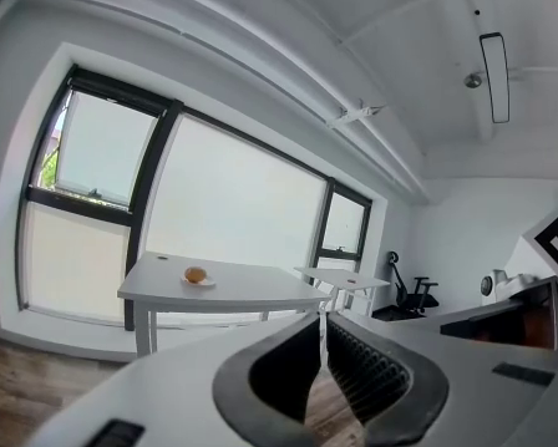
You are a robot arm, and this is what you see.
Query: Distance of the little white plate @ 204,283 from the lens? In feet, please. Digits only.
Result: 2.6
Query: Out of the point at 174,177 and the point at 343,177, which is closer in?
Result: point at 174,177
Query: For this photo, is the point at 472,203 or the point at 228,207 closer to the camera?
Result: point at 228,207
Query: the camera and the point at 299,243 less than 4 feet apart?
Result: no
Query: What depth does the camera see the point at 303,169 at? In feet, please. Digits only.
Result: 6.4
